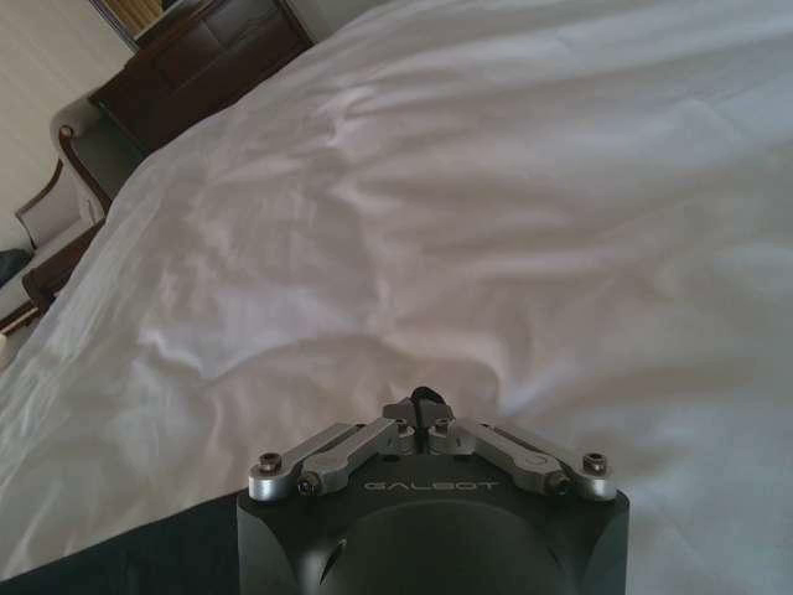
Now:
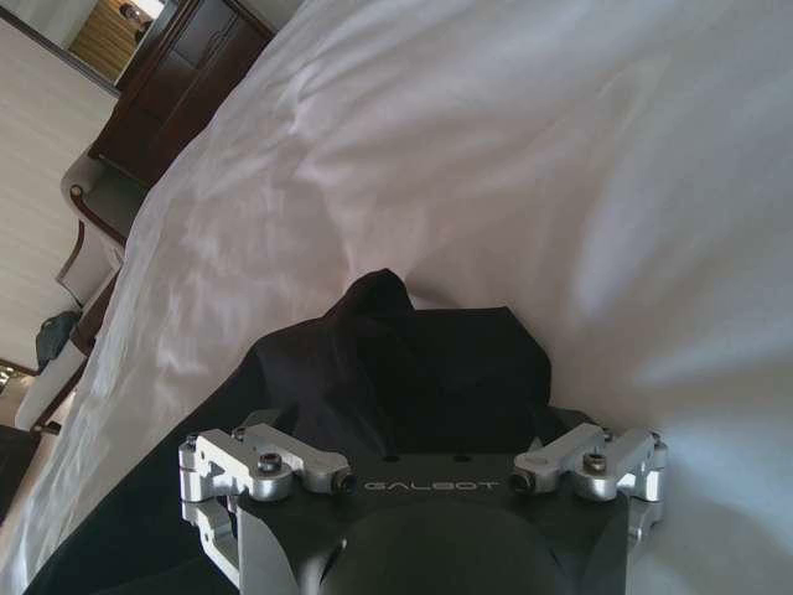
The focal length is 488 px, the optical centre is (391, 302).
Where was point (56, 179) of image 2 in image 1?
[47, 113]
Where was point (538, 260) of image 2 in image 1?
[598, 354]
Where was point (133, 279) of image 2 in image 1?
[118, 242]
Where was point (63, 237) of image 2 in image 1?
[37, 173]
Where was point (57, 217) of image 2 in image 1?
[37, 152]
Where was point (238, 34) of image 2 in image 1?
[273, 26]
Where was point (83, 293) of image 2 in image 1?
[40, 235]
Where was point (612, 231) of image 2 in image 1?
[681, 347]
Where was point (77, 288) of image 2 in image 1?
[35, 228]
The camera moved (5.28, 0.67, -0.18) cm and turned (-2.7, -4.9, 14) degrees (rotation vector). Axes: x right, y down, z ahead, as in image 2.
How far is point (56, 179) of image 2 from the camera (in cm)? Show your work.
In image 1: (47, 113)
Lens distortion: small
With the camera's turn undone = (47, 113) rotated by (2.7, 4.9, -14) degrees = (65, 179)
Parallax in x = 65 − 56 = 9 px, too small to triangulate
Estimated depth ≈ 314.2 cm
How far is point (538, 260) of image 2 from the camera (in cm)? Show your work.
In image 1: (598, 354)
Lens distortion: small
With the camera's turn undone = (598, 354) rotated by (2.7, 4.9, -14) degrees = (652, 274)
Parallax in x = 652 − 538 = 114 px
Pixels from centre = 652 − 391 = 261 px
Depth = (focal length × move right − pixels from centre × move ahead) / parallax = (488 × 5.28 − 261 × (-0.18)) / 114 = (2576.64 − (-46.98)) / 114 = 2623.62 / 114 = 23.0 cm
